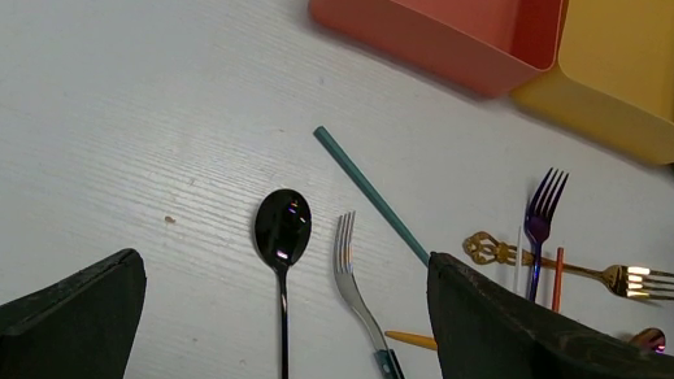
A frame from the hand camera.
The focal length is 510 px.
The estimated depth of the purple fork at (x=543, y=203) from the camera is 42.0 cm.
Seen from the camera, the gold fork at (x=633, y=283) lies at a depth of 42.9 cm.
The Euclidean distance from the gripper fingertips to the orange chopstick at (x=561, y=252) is 34.3 cm.
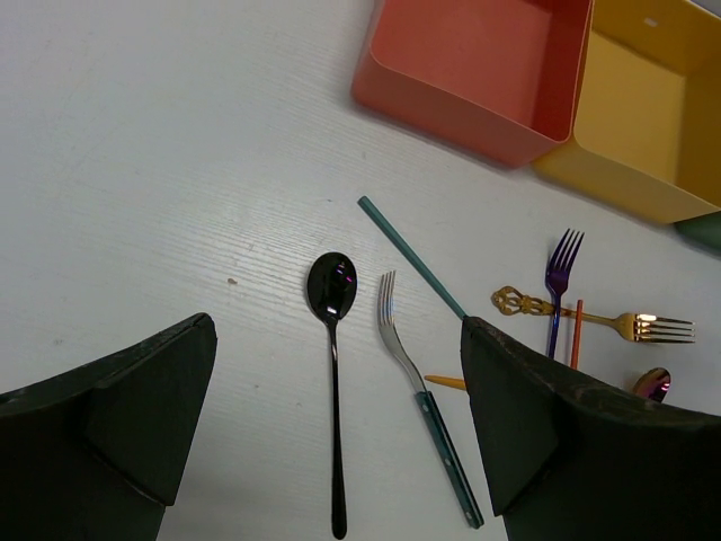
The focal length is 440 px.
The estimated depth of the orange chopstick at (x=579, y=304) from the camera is 41.1 cm.
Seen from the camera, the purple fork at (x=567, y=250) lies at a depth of 41.7 cm.
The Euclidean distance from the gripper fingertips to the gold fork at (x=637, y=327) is 39.1 cm.
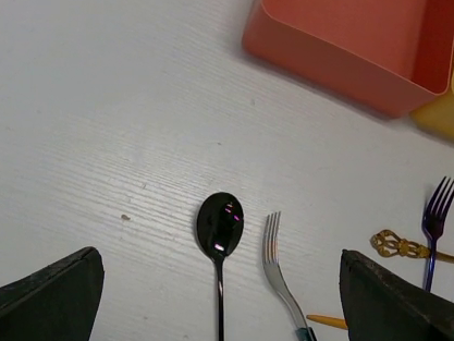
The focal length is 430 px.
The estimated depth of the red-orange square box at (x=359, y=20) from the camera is 43.6 cm.
